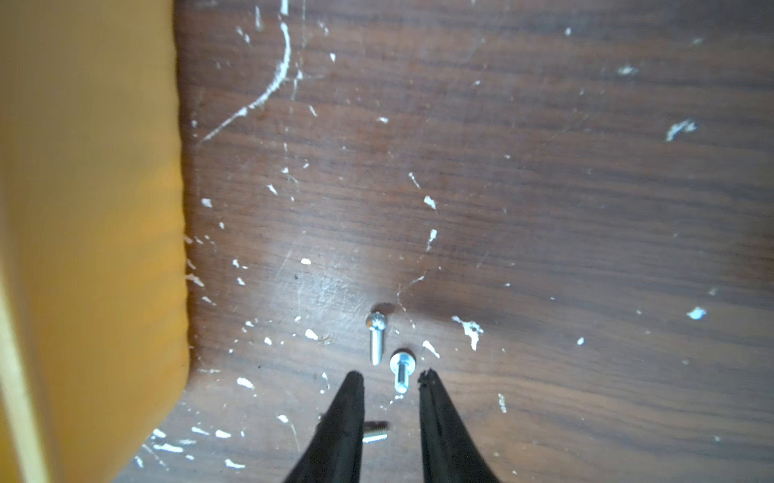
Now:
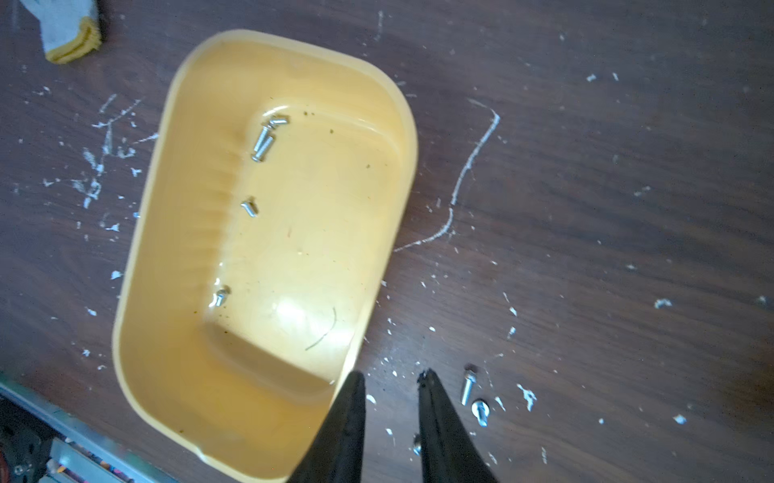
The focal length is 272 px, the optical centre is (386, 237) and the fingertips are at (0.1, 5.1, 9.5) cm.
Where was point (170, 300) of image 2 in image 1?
out of view
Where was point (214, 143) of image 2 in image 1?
out of view
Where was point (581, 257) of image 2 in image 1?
[538, 73]
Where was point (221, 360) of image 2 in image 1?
out of view
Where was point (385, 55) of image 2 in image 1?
out of view
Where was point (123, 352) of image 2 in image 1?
out of view
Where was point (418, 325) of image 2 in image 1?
[283, 261]
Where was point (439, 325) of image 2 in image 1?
[314, 252]
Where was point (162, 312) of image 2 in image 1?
out of view
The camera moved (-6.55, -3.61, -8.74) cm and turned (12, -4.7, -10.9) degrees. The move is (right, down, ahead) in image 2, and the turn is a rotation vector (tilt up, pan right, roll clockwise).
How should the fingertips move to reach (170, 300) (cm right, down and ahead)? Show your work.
Same point in image 1: out of view, so can't triangulate
Depth by eye ≈ 21.4 cm
Right of the camera ≈ -17.1 cm
Down from the camera ≈ 4.7 cm
Offset = (right, down, depth) − fingertips = (-17.1, 4.7, 21.4) − (0.1, 5.1, 9.5) = (-17.2, -0.4, 11.9) cm
Between the fingers? no
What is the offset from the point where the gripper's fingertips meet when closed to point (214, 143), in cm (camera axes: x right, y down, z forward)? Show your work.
Same point in image 1: out of view, so can't triangulate
Depth by eye ≈ 20.9 cm
Right of the camera ≈ -13.2 cm
Down from the camera ≈ -6.7 cm
Offset = (right, down, depth) − fingertips = (-13.2, -6.7, 20.9) − (0.1, 5.1, 9.5) = (-13.3, -11.8, 11.4) cm
Between the fingers? no
